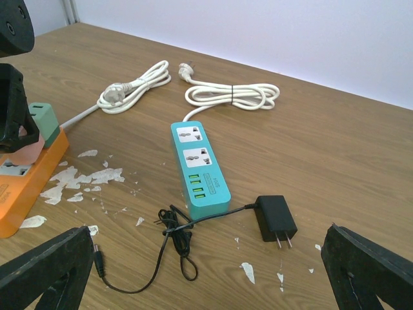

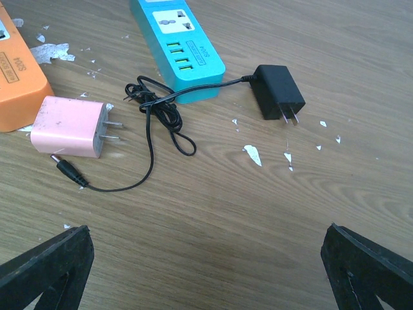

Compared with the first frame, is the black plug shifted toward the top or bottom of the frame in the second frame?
top
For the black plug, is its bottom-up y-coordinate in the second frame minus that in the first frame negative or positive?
positive
